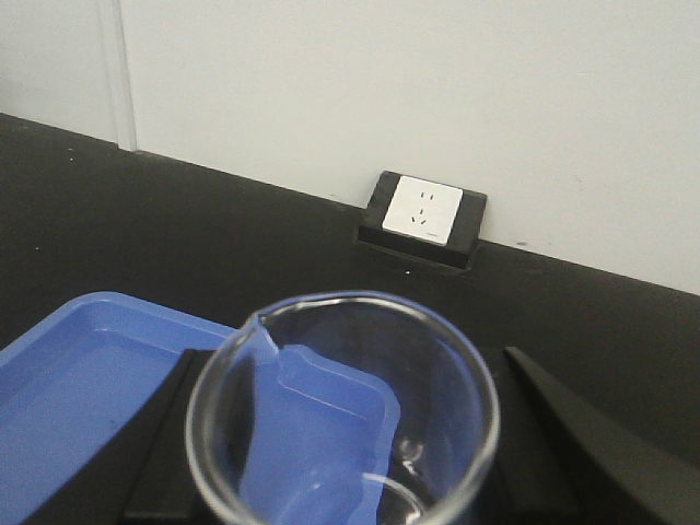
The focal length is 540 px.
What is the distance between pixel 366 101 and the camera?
714 millimetres

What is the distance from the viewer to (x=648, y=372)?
0.550 metres

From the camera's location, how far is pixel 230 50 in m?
0.750

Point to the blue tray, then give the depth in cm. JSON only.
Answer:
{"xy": [77, 395], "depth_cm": 45.3}

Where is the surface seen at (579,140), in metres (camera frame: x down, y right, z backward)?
(-0.123, 0.272, -0.645)

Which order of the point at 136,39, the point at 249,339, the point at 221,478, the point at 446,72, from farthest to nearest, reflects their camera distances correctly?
the point at 136,39 → the point at 446,72 → the point at 249,339 → the point at 221,478

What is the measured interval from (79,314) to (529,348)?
44.2cm

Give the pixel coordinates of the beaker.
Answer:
[438,362]

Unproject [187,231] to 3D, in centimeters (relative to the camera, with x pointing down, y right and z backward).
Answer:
(-1.6, -20.5, -68.7)

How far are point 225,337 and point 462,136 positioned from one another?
1.298 feet

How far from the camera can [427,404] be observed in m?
0.113

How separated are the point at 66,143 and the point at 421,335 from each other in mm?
915

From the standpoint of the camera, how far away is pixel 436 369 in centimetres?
11.3

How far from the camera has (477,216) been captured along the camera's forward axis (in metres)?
0.696

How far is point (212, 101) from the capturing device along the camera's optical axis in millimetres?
796

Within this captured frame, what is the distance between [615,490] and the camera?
0.070 meters

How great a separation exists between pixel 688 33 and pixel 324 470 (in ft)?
2.050

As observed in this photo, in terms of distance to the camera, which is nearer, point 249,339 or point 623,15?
point 249,339

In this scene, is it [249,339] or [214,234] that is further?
[214,234]
